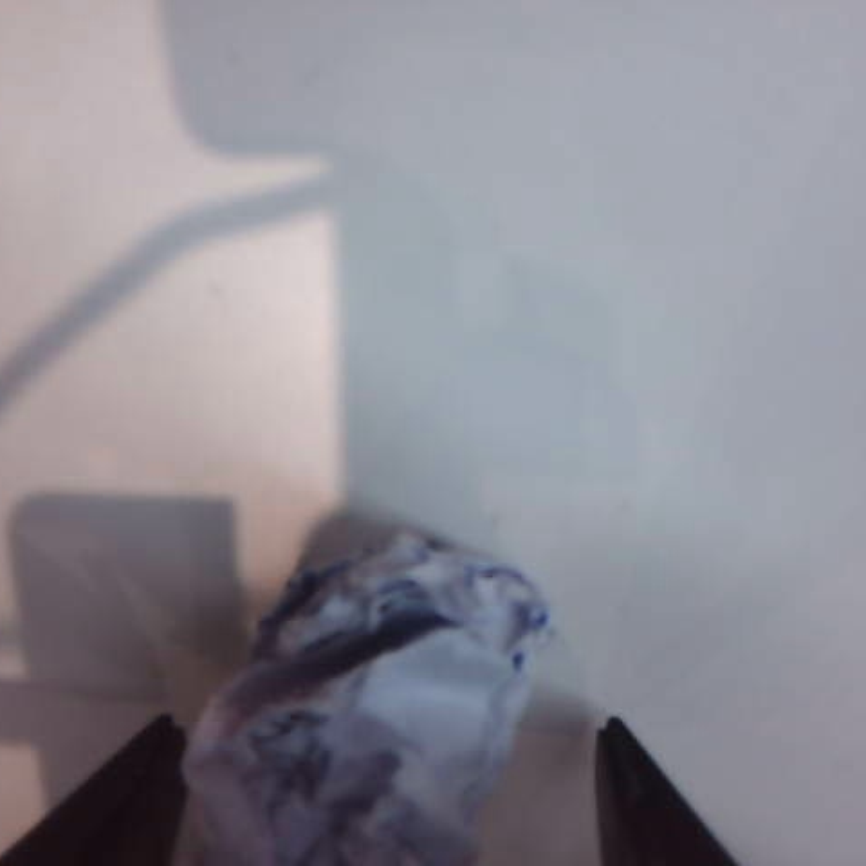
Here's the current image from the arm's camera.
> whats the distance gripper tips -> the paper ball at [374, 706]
1.4 centimetres from the fingertips.
